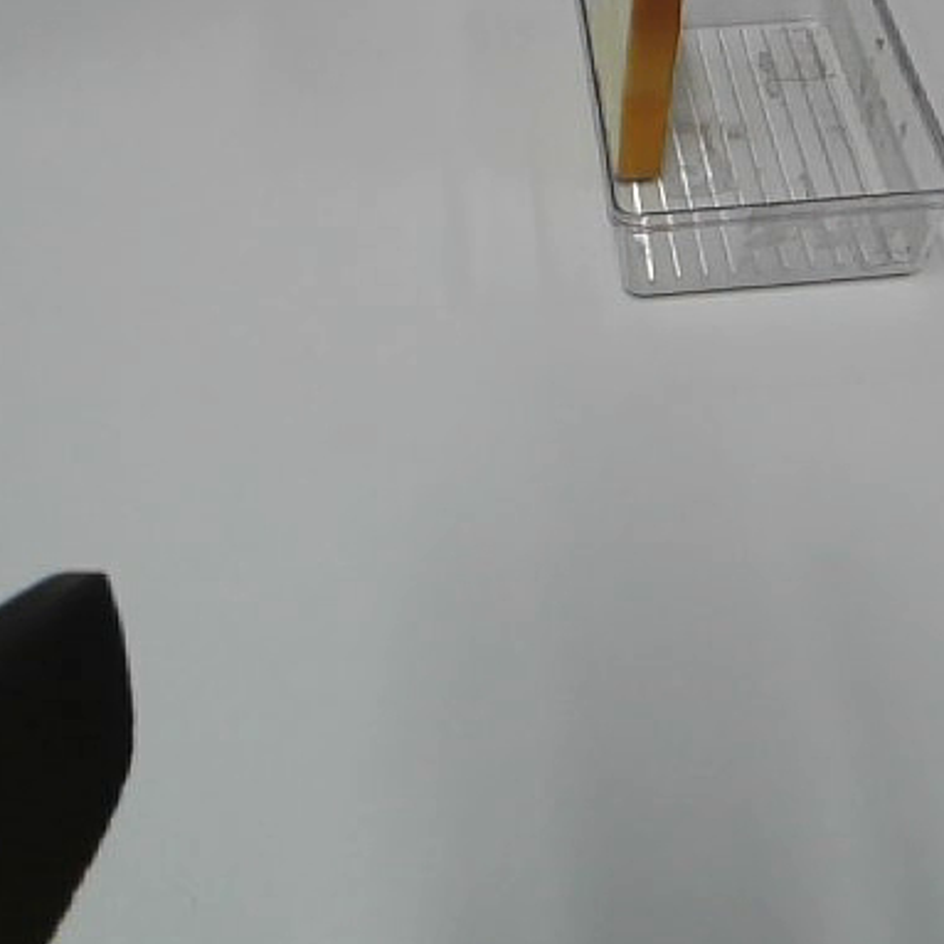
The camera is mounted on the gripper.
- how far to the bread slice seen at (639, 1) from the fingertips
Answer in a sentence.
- The bread slice seen at (639, 1) lies roughly 37 cm from the fingertips.
